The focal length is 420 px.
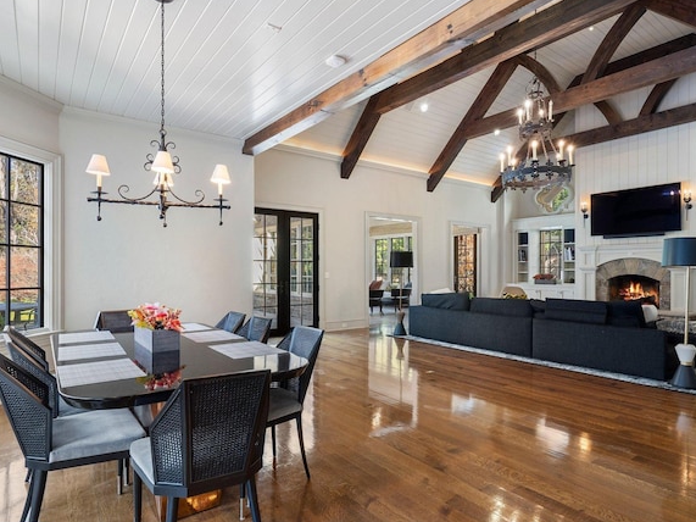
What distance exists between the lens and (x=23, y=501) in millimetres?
2348

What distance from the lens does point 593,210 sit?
8.71 meters

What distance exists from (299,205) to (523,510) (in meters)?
6.19

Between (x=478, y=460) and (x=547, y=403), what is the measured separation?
5.05 ft

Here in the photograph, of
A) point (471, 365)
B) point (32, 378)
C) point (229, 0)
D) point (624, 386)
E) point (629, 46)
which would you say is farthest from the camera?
point (629, 46)

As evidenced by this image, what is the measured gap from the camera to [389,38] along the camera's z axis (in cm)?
334

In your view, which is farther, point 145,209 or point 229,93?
point 145,209

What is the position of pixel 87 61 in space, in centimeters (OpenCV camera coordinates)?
(-228, -174, 366)

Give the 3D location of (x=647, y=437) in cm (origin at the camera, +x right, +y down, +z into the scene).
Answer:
(227, 133, 317)

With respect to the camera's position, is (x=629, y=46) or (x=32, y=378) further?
(x=629, y=46)

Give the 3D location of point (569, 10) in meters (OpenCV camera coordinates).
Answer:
(2.11, -2.38, 3.96)

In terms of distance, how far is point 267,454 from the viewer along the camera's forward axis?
2939 mm

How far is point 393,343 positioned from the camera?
7033mm

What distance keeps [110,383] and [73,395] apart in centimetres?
21

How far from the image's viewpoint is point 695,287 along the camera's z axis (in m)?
7.61

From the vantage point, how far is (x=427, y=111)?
8.30 meters

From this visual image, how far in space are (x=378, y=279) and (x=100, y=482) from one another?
1078cm

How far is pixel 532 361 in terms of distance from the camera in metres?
5.60

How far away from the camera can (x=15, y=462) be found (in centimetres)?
282

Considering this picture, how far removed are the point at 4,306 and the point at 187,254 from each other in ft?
6.39

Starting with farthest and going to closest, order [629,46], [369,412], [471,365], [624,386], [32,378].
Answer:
[629,46]
[471,365]
[624,386]
[369,412]
[32,378]

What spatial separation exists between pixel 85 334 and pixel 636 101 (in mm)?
9926

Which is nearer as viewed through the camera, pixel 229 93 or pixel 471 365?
pixel 229 93
